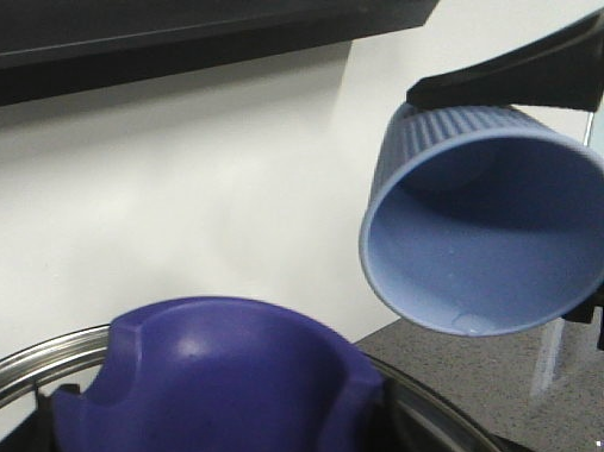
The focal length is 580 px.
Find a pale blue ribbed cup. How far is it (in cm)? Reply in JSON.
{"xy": [483, 226], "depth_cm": 26.3}
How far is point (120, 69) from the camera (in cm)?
30.1
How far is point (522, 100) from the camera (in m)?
0.233
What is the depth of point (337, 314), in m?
0.567
